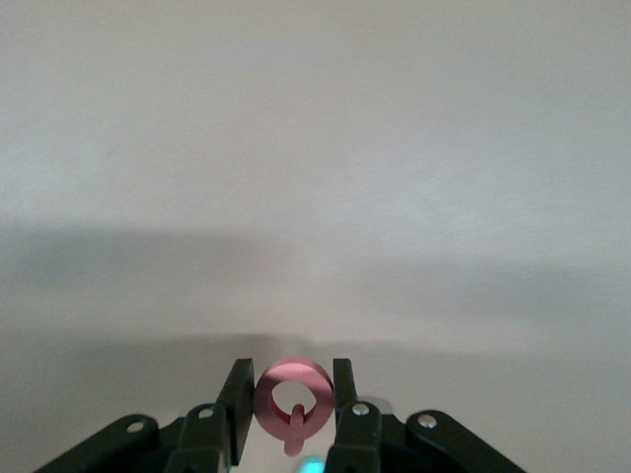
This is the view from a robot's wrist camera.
Now determine: the point at [589, 296] or the point at [313, 429], which is farther from the camera? Answer: the point at [589, 296]
distance the point at [484, 197] and the point at [351, 427] Answer: 164 mm
What's the camera-distance offset of the point at [358, 383] beyond the point at [351, 427]? Answer: 110 mm
